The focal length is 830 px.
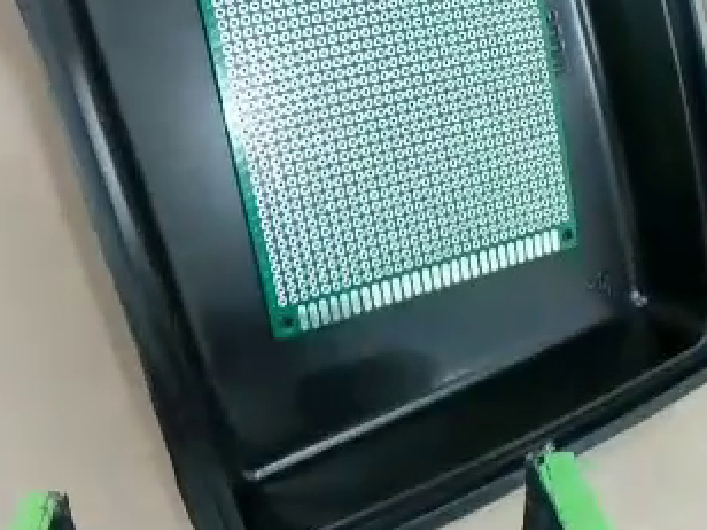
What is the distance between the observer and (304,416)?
18.7 cm

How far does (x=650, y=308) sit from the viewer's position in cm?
20.8

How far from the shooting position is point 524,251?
0.199 m

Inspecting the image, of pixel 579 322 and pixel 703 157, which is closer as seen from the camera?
pixel 703 157

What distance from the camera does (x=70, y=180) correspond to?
0.160 metres

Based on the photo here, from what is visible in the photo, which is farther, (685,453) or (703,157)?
(685,453)

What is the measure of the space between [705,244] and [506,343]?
0.180ft

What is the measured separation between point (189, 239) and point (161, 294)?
1.16 inches

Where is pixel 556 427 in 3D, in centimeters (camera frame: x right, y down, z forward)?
(4.6, 3.7, 18.3)

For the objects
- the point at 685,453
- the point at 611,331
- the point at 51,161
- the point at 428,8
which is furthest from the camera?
the point at 685,453

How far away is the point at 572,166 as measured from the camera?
198 millimetres

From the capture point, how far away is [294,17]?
6.63 inches

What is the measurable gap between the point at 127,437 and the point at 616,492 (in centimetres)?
14.1

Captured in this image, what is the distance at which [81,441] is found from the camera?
6.77 inches

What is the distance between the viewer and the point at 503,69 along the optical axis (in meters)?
0.187

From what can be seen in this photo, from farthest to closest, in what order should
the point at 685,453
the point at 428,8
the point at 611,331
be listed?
the point at 685,453 → the point at 611,331 → the point at 428,8

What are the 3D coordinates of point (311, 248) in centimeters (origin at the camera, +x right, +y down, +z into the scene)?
(-0.9, -0.3, 17.9)

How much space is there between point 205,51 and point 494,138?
70mm

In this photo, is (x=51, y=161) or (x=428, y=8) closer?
(x=51, y=161)

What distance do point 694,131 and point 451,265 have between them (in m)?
0.065

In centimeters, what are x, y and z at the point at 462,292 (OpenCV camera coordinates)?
(2.6, 0.7, 19.5)

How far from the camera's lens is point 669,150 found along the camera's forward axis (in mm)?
187

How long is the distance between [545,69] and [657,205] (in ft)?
0.144
